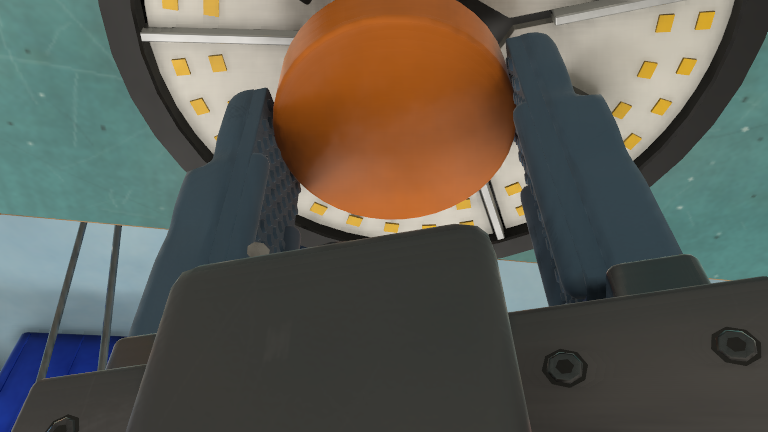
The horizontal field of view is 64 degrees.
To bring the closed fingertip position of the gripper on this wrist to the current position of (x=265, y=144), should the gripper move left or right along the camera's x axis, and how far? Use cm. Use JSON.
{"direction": "left", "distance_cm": 3.0}

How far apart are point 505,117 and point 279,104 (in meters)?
0.052

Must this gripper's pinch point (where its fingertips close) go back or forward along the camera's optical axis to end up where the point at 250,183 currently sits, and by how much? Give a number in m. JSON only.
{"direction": "back", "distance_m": 0.032}

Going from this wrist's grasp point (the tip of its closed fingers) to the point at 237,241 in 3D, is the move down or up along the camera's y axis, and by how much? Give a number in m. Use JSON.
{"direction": "down", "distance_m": 0.031}

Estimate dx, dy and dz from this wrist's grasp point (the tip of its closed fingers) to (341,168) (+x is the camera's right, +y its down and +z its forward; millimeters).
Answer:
(-13, 15, -5)

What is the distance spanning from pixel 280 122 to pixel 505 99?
5.2 cm

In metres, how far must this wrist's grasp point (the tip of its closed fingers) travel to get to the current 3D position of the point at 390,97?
0.020

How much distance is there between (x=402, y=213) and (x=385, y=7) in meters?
0.055

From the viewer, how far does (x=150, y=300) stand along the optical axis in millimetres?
104

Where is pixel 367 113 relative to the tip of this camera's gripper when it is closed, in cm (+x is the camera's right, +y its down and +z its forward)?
(-0.7, 0.4, -1.7)

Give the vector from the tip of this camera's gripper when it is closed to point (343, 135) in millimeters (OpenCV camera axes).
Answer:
(-12, 8, -13)

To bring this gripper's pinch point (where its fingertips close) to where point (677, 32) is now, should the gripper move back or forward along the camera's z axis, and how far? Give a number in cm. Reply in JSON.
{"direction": "forward", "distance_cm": 2.0}

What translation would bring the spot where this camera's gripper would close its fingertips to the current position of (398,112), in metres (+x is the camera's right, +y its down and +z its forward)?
(0.000, 0.003, -0.017)

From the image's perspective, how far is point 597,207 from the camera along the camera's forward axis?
0.096 m

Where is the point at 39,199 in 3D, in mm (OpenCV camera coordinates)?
(-153, -7, 274)

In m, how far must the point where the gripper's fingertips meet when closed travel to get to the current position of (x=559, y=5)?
0.057

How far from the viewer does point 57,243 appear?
1.459 m

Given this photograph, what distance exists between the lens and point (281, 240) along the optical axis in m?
0.140

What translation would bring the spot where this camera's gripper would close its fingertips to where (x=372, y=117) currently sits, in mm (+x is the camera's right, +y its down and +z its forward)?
(-5, 4, -16)

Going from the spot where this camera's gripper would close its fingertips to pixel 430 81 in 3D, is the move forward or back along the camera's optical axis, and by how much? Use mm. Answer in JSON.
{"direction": "back", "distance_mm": 21}
